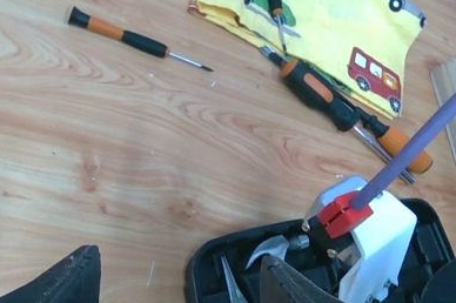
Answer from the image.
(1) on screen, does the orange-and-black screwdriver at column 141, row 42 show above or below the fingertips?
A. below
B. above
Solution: B.
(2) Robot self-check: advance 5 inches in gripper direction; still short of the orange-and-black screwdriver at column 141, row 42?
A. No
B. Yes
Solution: B.
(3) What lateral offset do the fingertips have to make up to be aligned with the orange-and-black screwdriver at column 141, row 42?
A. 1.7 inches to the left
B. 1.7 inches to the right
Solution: A.
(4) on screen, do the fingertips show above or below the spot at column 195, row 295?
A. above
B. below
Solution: A.
